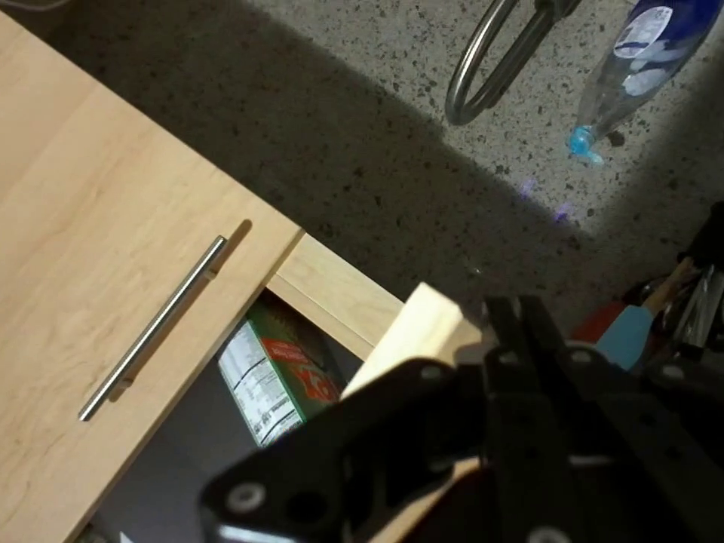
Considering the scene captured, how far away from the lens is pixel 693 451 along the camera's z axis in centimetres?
8.5

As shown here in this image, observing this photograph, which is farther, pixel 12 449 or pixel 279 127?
pixel 279 127

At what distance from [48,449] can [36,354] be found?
89mm

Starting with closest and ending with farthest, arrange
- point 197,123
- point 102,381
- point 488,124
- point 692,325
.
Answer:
point 102,381
point 692,325
point 488,124
point 197,123

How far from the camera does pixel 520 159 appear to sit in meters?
0.83

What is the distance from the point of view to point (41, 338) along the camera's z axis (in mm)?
556

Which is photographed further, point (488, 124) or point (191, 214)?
point (488, 124)

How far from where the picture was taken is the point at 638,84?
0.77 metres

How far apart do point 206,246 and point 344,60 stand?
0.51 meters

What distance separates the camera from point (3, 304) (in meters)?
0.57

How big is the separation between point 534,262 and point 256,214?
429 mm

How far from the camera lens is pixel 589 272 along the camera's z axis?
2.524ft

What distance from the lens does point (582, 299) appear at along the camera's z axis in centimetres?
76.4

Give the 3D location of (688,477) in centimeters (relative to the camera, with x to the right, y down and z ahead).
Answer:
(4.8, 3.0, 7.8)

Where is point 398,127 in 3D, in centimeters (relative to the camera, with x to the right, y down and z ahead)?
(5.9, -23.1, 88.3)

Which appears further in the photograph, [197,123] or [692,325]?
[197,123]

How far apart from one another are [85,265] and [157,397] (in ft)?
0.48

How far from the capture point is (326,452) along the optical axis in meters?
0.10

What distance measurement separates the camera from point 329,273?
0.55m

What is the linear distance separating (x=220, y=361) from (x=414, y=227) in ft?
1.26

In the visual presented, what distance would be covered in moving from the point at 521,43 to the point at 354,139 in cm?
29.0

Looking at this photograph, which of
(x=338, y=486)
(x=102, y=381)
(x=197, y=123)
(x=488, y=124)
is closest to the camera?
(x=338, y=486)

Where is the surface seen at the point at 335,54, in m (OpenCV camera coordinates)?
(-0.043, -0.361, 0.929)
